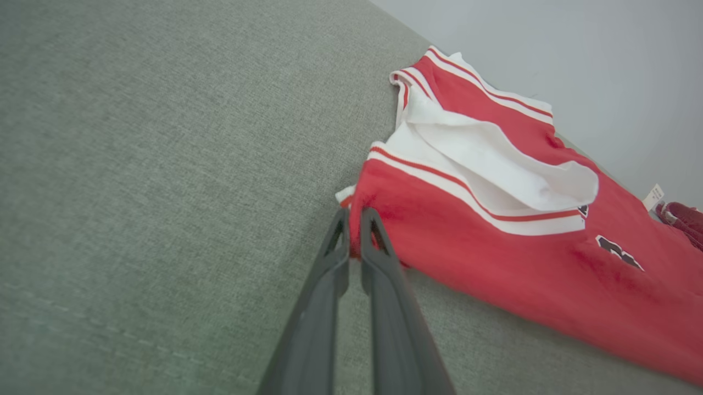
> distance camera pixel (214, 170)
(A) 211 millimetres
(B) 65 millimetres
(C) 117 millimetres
(C)
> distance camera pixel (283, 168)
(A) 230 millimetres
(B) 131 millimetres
(B)
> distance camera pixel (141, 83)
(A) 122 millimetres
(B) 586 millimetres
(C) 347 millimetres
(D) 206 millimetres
(A)
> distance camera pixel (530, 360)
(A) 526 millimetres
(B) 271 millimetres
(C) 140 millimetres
(C)
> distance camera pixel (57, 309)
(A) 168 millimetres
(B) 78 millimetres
(B)
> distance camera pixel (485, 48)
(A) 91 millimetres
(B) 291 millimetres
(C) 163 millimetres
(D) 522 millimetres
(D)
